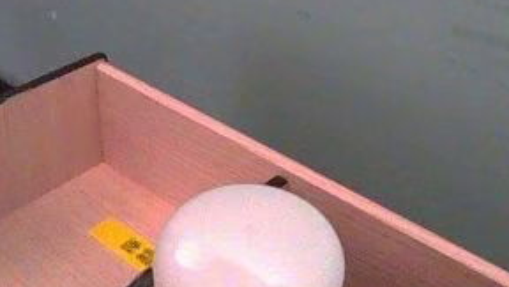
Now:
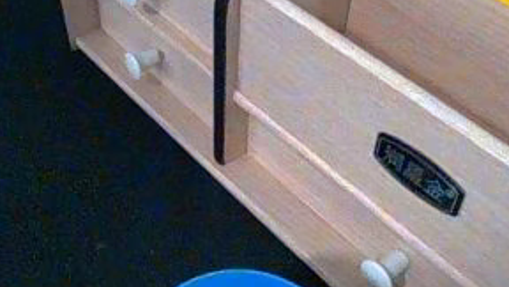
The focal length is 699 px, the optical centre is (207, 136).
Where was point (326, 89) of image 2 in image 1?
out of view
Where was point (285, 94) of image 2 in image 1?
out of view
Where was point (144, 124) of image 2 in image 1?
out of view
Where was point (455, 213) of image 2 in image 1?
out of view
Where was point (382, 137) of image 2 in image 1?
out of view
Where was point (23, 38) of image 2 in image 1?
out of view
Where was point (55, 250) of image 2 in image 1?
out of view
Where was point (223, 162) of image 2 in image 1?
out of view
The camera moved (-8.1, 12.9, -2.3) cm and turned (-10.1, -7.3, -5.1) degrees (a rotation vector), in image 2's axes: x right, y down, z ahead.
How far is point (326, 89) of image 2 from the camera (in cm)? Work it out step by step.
In image 1: out of view, so can't triangulate
Depth by eye ≈ 21.0 cm
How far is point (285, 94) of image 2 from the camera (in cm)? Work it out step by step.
In image 1: out of view, so can't triangulate
Depth by eye ≈ 22.9 cm
